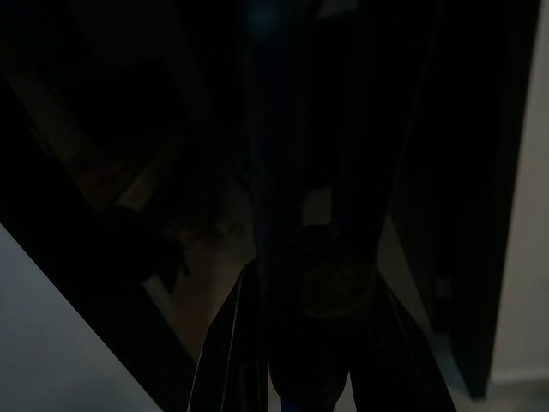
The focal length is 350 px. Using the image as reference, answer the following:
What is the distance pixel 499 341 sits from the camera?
72.8cm

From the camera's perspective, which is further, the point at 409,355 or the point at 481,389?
the point at 481,389

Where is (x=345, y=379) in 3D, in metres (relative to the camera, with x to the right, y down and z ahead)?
(0.016, 0.040, 0.078)

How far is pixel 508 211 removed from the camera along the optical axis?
53.7 centimetres

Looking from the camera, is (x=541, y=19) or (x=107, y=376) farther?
(x=107, y=376)

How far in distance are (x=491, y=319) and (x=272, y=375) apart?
0.803 meters

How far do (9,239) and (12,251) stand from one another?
0.073 ft

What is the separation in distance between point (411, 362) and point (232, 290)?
0.040 meters

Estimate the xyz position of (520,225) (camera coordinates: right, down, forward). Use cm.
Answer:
(39.9, 3.4, 55.8)

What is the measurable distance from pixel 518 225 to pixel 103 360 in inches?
34.25

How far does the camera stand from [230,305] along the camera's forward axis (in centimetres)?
7.7

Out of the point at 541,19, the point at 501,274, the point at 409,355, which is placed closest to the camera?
the point at 409,355

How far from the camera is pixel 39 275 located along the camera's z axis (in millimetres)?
645

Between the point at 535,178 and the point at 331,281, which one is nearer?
the point at 331,281

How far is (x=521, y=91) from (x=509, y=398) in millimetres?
749

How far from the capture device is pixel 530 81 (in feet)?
1.460

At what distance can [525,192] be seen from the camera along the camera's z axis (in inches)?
20.71

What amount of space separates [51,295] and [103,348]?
0.567 feet

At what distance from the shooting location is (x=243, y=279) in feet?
0.272

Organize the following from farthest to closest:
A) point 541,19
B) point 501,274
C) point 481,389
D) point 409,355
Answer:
point 481,389 → point 501,274 → point 541,19 → point 409,355

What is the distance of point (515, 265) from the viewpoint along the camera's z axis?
604mm

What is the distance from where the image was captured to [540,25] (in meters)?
0.418

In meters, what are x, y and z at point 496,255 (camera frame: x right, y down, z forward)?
(0.390, 0.089, 0.605)
